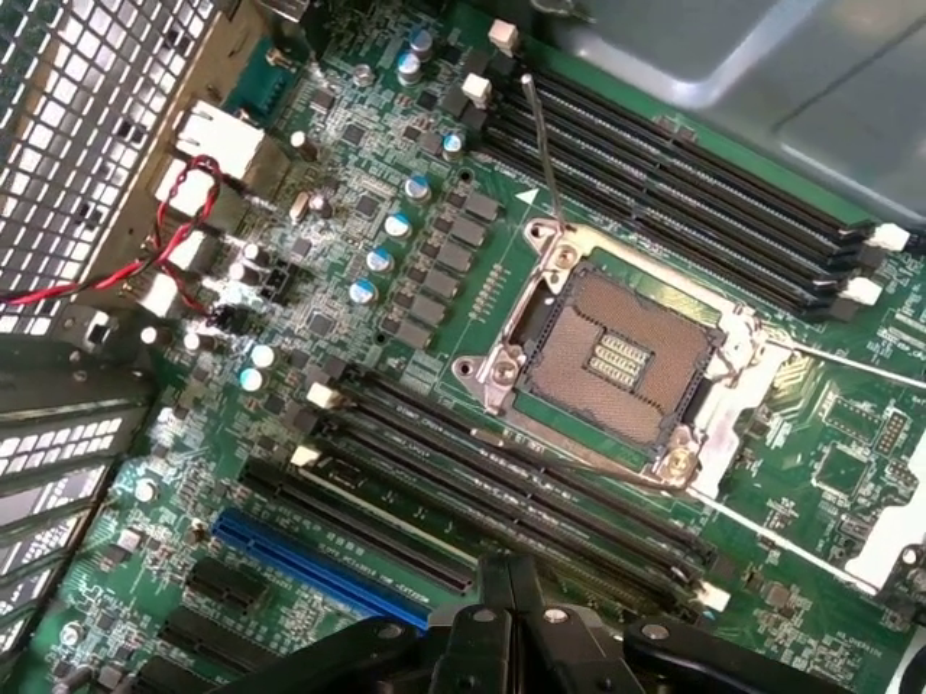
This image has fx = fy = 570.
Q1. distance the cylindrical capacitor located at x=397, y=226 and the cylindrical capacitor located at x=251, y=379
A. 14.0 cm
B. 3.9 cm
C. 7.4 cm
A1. C. 7.4 cm

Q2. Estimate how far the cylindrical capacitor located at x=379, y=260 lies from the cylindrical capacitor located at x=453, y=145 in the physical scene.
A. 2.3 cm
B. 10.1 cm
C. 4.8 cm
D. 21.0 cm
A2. C. 4.8 cm

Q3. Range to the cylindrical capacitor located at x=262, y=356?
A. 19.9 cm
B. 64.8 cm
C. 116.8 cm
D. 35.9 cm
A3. A. 19.9 cm

